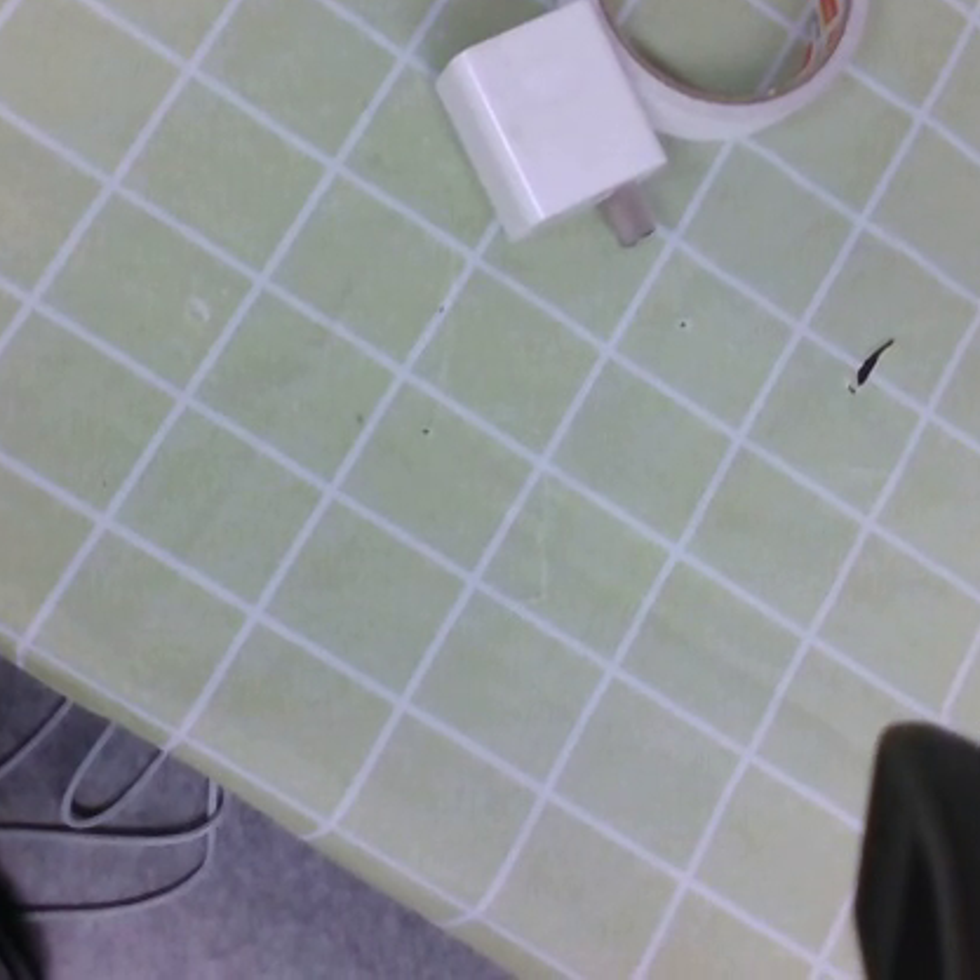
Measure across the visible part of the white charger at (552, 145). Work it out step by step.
True span ≈ 4.9 cm
Opposite edges: (483, 178), (638, 105)
Apparent span = √((638 − 483)² + (178 − 105)²) = 171 px
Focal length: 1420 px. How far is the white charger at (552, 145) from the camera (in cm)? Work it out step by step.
Distance = focal length × true span ÷ apparent span = 1420 × 4.9 ÷ 171 = 40.7 cm
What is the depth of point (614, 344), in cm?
43.1
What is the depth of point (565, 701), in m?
0.415
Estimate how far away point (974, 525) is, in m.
0.453
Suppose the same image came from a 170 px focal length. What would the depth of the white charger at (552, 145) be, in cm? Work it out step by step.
Distance = focal length × true span ÷ apparent span = 170 × 4.9 ÷ 171 = 4.9 cm
